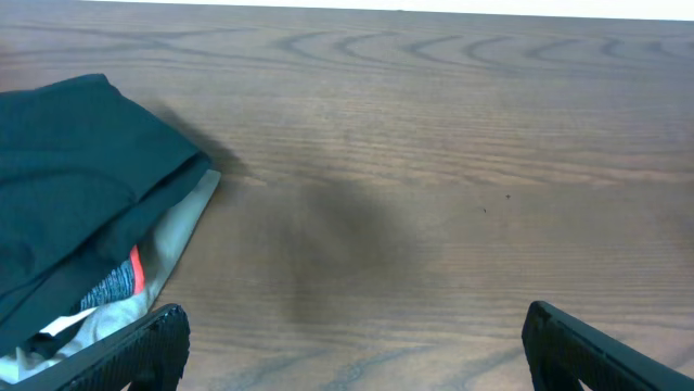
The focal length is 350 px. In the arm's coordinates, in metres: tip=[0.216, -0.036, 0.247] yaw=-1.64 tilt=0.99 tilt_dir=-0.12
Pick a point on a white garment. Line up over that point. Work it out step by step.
White garment: pixel (163, 246)
Where the gripper would land: (326, 378)
Error right in the image ≈ -0.163 m
Error up in the image ≈ 0.111 m
Image right, in the arm's axes = (cos(yaw), sin(yaw)) = (cos(-1.64), sin(-1.64)) = (-0.069, -0.998)
Image up, in the arm's axes = (-sin(yaw), cos(yaw)) = (0.998, -0.069)
Move = error right × image right + error up × image up = -0.163 × (-0.069, -0.998) + 0.111 × (0.998, -0.069) = (0.122, 0.155) m
New position = tip + move = (0.216, -0.036) + (0.122, 0.155) = (0.338, 0.119) m
Distance to move = √(0.122² + 0.155²) = 0.197 m
Lined up before the move (within 0.02 m)? 0.197 ≥ 0.02, so no
